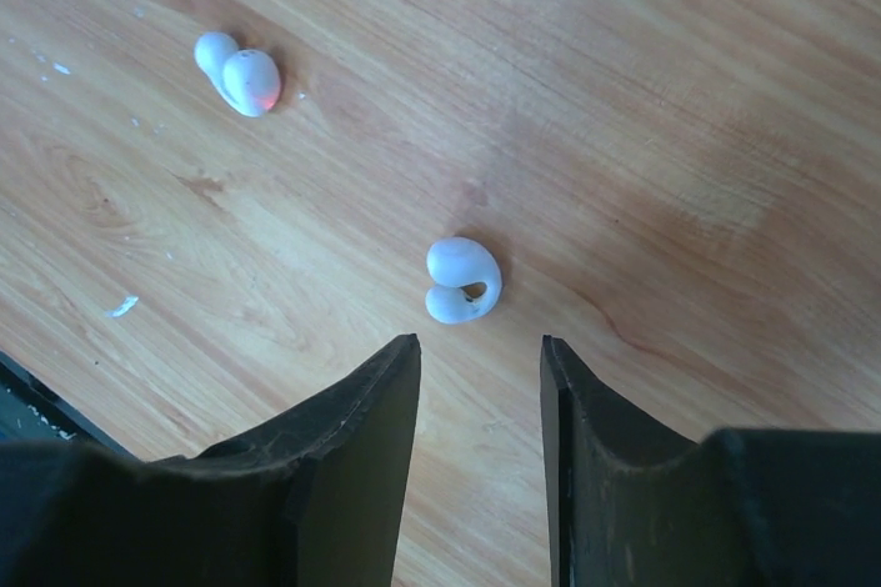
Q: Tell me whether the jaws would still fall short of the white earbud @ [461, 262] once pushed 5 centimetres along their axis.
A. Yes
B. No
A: B.
